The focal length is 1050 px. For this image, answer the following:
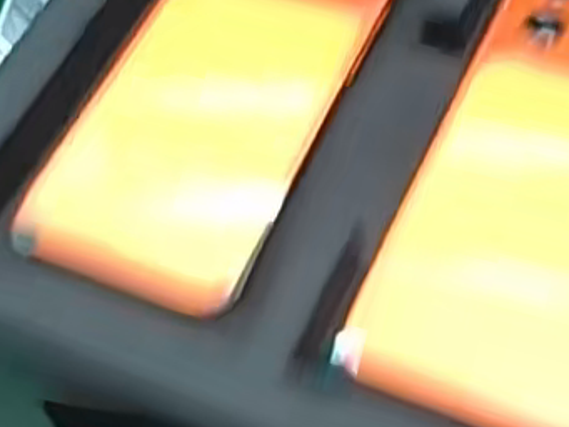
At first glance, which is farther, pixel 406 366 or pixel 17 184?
pixel 17 184

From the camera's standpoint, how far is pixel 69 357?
312 mm

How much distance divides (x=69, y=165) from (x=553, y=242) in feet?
0.50

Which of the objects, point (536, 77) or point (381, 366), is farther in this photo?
point (536, 77)

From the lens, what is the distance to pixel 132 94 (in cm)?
35.1

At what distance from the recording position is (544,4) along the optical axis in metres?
0.34

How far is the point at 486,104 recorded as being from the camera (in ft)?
1.06

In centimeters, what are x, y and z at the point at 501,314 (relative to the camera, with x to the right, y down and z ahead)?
(6.0, 2.8, 28.6)

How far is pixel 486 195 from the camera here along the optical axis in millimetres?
307

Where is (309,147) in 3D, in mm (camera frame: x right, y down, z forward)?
(8, -21, 327)

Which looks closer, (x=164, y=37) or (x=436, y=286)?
(x=436, y=286)

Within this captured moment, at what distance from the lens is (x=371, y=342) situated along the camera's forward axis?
0.28m

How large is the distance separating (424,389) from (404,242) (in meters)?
0.04

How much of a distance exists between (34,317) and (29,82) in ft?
0.26

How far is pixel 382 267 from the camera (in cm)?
30.0

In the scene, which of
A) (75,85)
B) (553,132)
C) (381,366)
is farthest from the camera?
(75,85)

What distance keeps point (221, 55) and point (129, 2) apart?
0.04 meters

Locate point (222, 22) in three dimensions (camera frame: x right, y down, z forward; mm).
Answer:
(-21, -66, 360)

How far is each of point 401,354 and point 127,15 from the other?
0.16 meters

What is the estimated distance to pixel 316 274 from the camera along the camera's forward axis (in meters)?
0.29

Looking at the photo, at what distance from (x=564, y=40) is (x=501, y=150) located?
46mm

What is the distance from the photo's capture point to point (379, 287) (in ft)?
0.97

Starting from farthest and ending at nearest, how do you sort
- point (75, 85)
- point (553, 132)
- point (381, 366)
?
point (75, 85) > point (553, 132) > point (381, 366)
